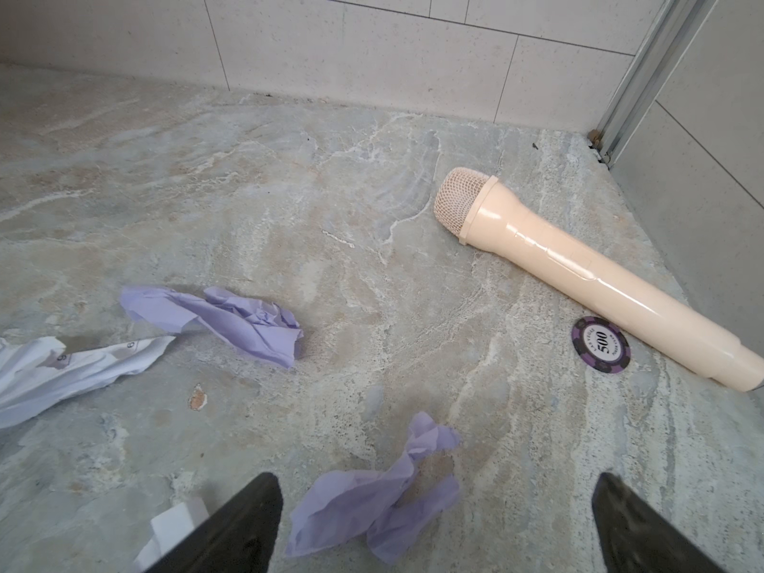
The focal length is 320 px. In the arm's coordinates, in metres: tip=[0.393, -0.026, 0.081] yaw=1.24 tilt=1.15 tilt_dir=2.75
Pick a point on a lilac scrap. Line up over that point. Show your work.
Lilac scrap: at (344, 508)
Where the gripper would land: (405, 524)
Offset right in the image ≈ -0.026 m
Offset up in the image ≈ 0.005 m
Image right, in the arm's axes = (cos(yaw), sin(yaw)) = (cos(1.24), sin(1.24)) = (0.325, 0.946)
Image up, in the arm's axes = (-sin(yaw), cos(yaw)) = (-0.946, 0.325)
Move = offset right · image right + offset up · image up = -0.026 · (0.325, 0.946) + 0.005 · (-0.946, 0.325) = (-0.013, -0.023) m
Target = tip + move = (0.393, -0.026) + (-0.013, -0.023) = (0.380, -0.049) m
Length of the move = √((-0.013)² + (-0.023)²) = 0.026 m
Lined up to begin with (within 0.02 m)? 0.026 ≥ 0.02, so no
